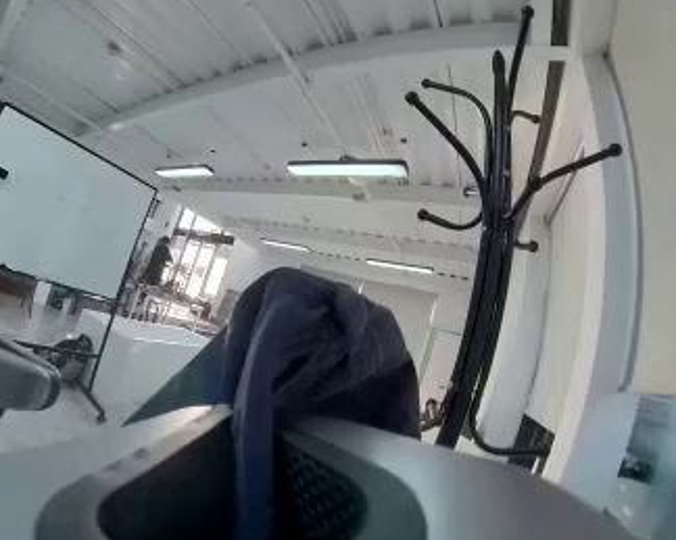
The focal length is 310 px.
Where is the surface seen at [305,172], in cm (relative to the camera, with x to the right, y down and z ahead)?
(-29.4, -97.8, 307.4)

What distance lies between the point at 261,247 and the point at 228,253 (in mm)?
554

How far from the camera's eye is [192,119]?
9.860ft

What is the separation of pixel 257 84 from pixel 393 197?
2026 mm

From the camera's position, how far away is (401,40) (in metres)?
1.737

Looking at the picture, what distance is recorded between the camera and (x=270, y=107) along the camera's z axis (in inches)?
104.34

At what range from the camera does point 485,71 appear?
6.257 feet

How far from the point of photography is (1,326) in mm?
2054

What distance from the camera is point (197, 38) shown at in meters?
1.921

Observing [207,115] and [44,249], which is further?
[207,115]

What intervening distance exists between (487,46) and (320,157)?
2.163 m

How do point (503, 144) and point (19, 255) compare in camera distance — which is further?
point (19, 255)

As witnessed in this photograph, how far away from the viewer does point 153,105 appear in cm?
268.6

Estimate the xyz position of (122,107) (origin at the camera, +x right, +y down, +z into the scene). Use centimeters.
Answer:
(-253.6, -205.2, 295.5)

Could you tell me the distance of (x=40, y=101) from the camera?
2.588 metres

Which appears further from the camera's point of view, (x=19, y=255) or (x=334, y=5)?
(x=334, y=5)

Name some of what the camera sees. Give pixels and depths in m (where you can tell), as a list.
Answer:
- cap (297, 342)
- rack (499, 251): 0.518 m

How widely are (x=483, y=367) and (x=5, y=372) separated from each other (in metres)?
0.555
